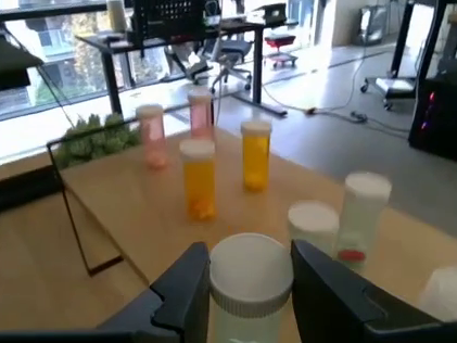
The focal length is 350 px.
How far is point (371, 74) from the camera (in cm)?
394.0
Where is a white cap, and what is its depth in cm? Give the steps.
Pixel: (197, 148)
Opposite edges: (180, 149), (214, 149)
Span in pixels = 214 - 180 = 34 px
Real span ~ 2.5 cm
Depth = focal length * real span / span in pixels = 350 * 2.5 / 34 = 25.7 cm
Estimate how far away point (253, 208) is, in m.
0.30
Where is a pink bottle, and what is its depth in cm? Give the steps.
Pixel: (149, 113)
Opposite edges: (149, 105), (154, 168)
Span in pixels = sqrt((154 - 149)**2 + (168 - 105)**2) = 63 px
Real span ~ 6.3 cm
Depth = focal length * real span / span in pixels = 350 * 6.3 / 63 = 35.0 cm
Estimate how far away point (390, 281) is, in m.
0.23
